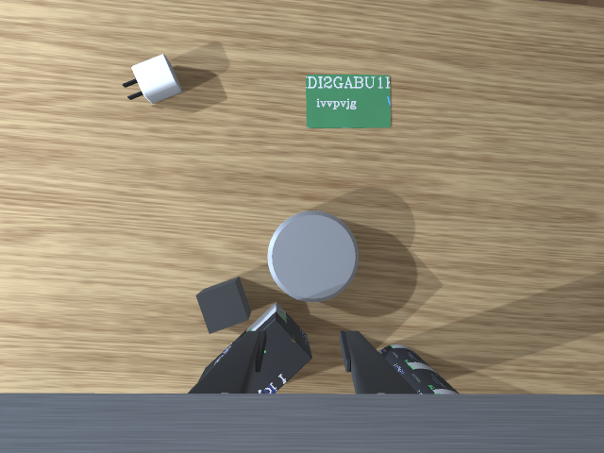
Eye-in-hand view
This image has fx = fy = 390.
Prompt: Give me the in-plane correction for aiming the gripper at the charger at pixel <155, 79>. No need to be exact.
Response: left: 14 cm and up: 14 cm

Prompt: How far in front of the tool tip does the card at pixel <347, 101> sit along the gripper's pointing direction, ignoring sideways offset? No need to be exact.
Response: roughly 27 cm

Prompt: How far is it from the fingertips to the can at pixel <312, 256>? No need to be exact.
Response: roughly 21 cm

